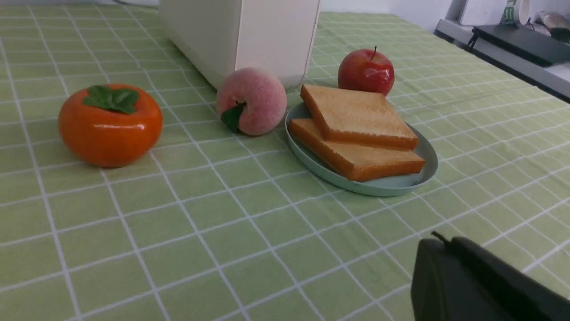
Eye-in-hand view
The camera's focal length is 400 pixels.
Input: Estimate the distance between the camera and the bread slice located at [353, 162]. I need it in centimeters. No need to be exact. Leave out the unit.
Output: 38
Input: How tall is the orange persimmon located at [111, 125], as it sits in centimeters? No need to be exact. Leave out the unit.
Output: 6
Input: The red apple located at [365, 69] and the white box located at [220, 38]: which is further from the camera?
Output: red apple
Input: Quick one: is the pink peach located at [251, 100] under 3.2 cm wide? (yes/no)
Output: no
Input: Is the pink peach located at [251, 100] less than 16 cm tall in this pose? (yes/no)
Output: yes
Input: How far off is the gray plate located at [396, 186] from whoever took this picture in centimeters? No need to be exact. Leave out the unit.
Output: 42
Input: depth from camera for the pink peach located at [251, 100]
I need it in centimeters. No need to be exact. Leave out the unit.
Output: 41
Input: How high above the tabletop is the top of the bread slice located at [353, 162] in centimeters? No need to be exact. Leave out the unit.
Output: 4
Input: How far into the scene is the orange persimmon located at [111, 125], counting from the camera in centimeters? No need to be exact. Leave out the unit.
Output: 33
